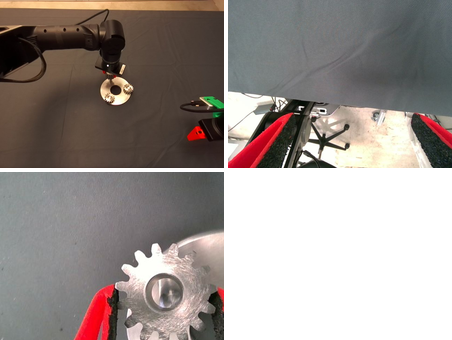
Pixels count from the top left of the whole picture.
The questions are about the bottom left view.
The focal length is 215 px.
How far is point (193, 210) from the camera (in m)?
0.13
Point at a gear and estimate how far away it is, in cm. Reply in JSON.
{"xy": [183, 315], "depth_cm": 8.4}
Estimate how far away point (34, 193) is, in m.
0.13
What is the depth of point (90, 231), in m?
0.13
